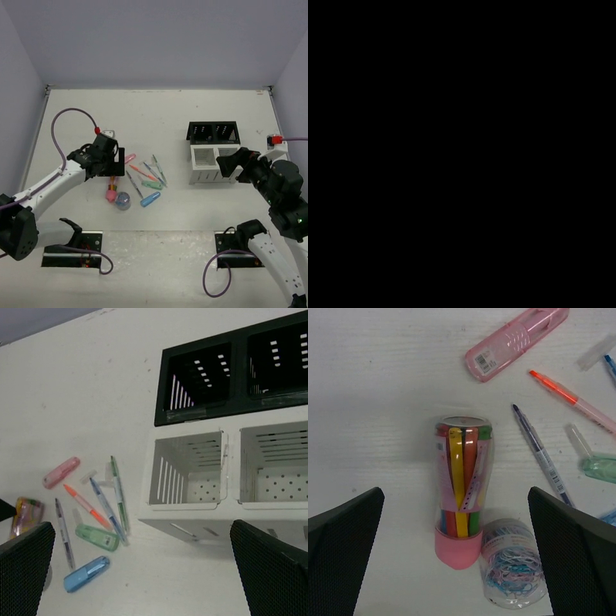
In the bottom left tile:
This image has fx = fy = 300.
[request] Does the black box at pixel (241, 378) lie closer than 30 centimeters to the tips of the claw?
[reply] yes
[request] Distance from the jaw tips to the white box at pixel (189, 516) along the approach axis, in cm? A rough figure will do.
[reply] 8 centimeters
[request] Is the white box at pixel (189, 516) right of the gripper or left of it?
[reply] right
